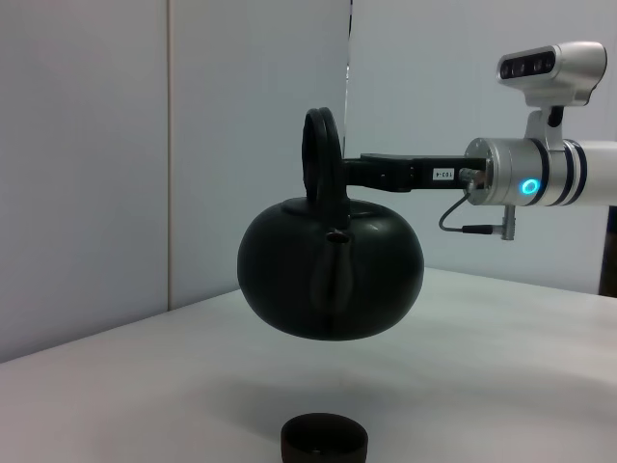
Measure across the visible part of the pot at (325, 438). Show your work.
Actual size ≈ 5.0 cm
Edges: (281, 437), (367, 437)
Size in pixels = 367 − 281 = 86 px
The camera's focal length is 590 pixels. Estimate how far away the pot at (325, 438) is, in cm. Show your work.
Depth = focal length × actual size / size in pixels = 590 × 5.0 / 86 = 34.3 cm
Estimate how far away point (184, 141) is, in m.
0.654
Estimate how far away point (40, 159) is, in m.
0.514
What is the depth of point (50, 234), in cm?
53.3
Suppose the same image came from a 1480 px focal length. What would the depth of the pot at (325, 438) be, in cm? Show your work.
Depth = focal length × actual size / size in pixels = 1480 × 5.0 / 86 = 86.0 cm
